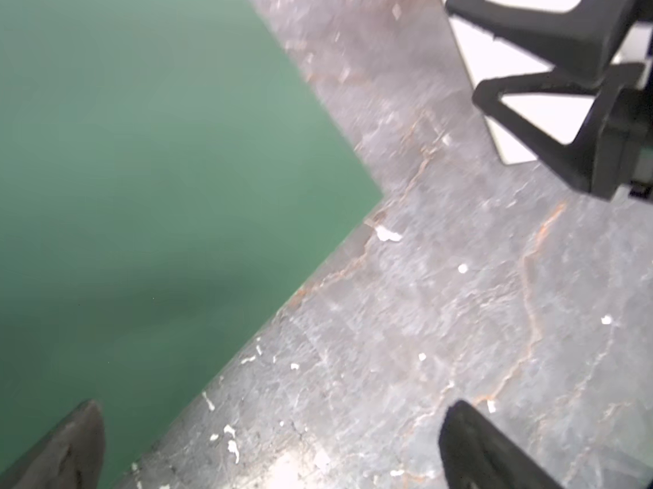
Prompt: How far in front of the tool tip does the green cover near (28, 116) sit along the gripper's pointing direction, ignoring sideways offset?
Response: 3.2 inches

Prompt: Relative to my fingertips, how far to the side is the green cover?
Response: 3.7 inches to the left

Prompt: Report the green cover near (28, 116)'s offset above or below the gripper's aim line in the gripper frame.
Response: 1.8 inches up

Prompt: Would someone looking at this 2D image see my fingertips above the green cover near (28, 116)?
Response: no

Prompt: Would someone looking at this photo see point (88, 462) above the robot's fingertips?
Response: no

